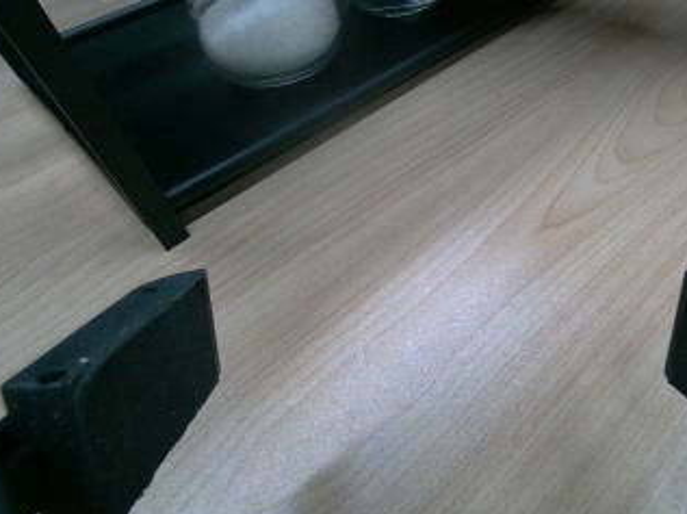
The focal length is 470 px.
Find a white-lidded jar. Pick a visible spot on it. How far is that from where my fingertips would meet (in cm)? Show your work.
Where the fingertips would meet: at (432, 291), depth ≈ 11.4 cm
White-lidded jar: at (269, 37), depth ≈ 19.7 cm
Forward = object depth - fingertip depth = 19.7 - 11.4 = 8.3 cm
Right of the fingertips ≈ -6.1 cm
Down from the fingertips ≈ -10.1 cm
Straight-line distance = sqrt(forward^2 + right^2 + down^2) = sqrt(8.3^2 + (-6.1)^2 + (-10.1)^2) = 14.4 cm
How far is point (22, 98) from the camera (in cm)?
26.7
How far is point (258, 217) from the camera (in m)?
0.18
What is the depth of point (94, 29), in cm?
27.9
